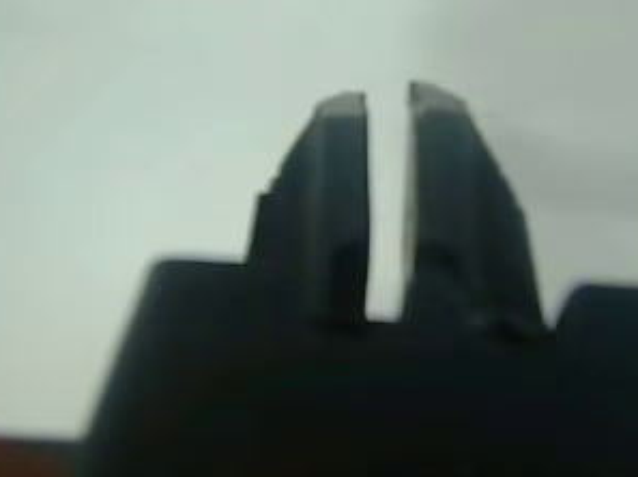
What is the true 3D distance from pixel x=16, y=293 to pixel x=488, y=5 (cm)?

Approx. 14.6 cm

In this image, is pixel x=13, y=69 over 8 cm away from the camera? Return a boolean.

True

what depth is pixel x=488, y=5 at
[cm]

Approx. 12.4 cm

what depth is pixel x=417, y=16 at
[cm]

Approx. 12.8 cm

Work out which of pixel x=16, y=293 and pixel x=54, y=41 is closer to the camera.

Pixel x=54, y=41

Depth of pixel x=619, y=91 from the viewer (cm)?

Approx. 12.3 cm

Using depth, how far is pixel x=417, y=16 from pixel x=619, y=91 (cm)?

Approx. 4.5 cm

